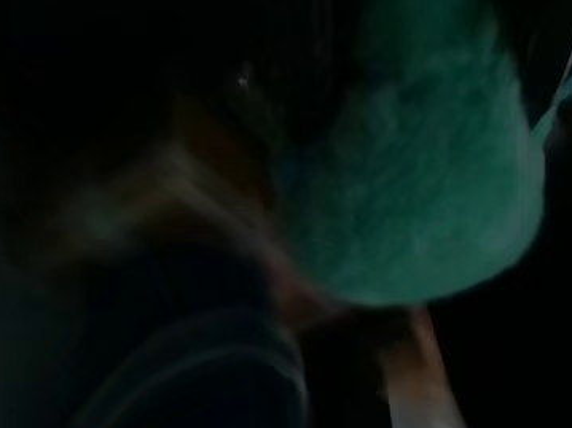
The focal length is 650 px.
<question>How far from the camera would you say the point at (415, 190) is?</question>
<answer>It's about 0.07 metres away.</answer>
<question>Depth estimate for the spot at (54, 252), please.</question>
<answer>About 0.91 metres from the camera.</answer>
<question>The spot at (450, 155) and the spot at (293, 315): which one is nearer to the camera?</question>
<answer>That would be the spot at (450, 155).</answer>
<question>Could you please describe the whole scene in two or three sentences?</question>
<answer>The photo is very dark and blurry, with a soft, fuzzy teal-green object with a rounded lower end filling much of the upper right. At the lower left there is a dark, rounded shape with a paler curved line, and a dim brownish area lies behind it. A small orange-and-pale shape shows near the bottom, to the right of centre, and the rest is almost black.</answer>
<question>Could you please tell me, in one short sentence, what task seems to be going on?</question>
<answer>The task isn't clear from this dark, blurry view, though it may involve handling the fuzzy green object.</answer>
<question>What's the 3D distance the spot at (450, 155) to the spot at (293, 315)?</question>
<answer>Around 0.86 metres.</answer>
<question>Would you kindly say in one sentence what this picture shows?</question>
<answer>It is a dim, blurred close-up of a fuzzy teal-green object with a rounded end, surrounded by dark shapes that are hard to make out.</answer>
